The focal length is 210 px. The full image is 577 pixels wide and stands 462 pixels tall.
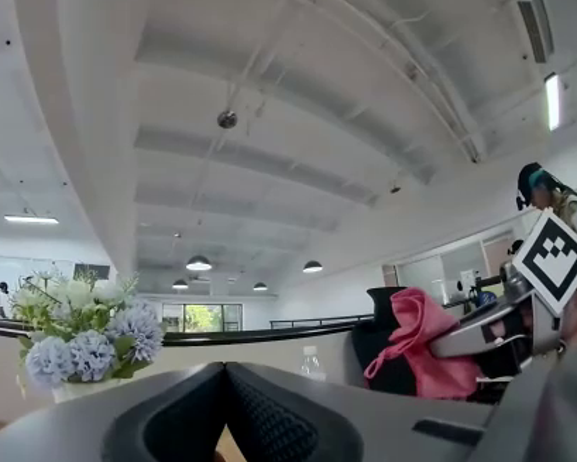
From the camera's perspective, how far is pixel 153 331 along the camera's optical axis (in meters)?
0.16

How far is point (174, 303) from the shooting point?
16.615 feet

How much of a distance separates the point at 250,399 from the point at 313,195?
479.3cm

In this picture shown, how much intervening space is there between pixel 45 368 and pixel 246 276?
6.55 m

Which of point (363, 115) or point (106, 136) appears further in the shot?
point (363, 115)

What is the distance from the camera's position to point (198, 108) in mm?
2428

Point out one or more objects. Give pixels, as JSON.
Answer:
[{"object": "cloth", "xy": [421, 341]}]

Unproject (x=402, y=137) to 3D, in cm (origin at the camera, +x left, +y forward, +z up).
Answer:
(-196.1, 353.3, 155.6)

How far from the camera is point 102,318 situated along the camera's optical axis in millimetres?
135

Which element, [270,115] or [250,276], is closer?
[270,115]

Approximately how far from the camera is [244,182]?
392.4cm

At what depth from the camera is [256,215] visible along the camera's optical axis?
187.21 inches

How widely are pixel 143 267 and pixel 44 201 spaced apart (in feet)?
10.41

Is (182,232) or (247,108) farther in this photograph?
(182,232)

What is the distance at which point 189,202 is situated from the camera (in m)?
3.92

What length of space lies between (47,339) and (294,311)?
6380mm

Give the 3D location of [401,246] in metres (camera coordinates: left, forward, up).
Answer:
(-2.638, 5.000, -0.308)

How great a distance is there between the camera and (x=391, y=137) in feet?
11.56
